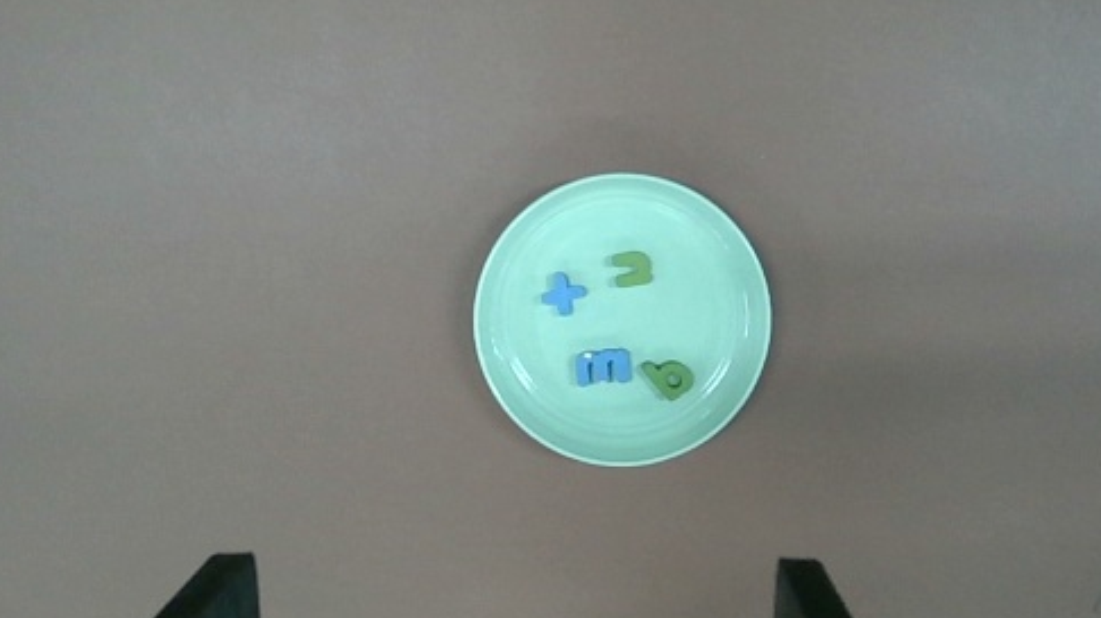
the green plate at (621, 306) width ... 19.9 cm
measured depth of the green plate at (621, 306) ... 61.2 cm
